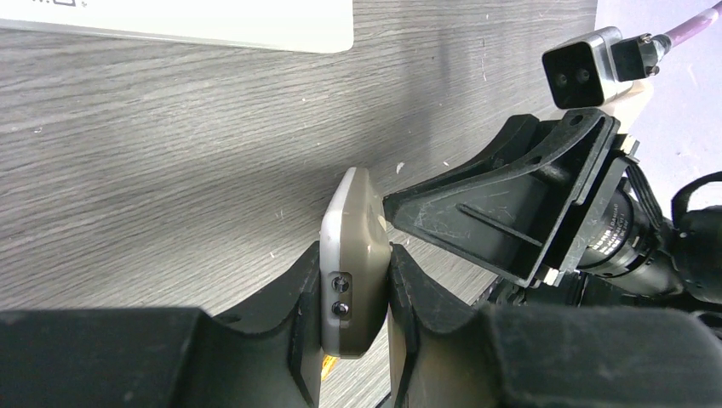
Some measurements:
is the camera less than 250 millimeters away from pixel (153,31)
Return JSON. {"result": true}
Estimate depth: pixel (25,239). (in millimetres) Return JSON. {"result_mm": 124}
What's the length of the vector from pixel (57,253) to pixel (153,31) in millimetres? Return JSON. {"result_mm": 86}
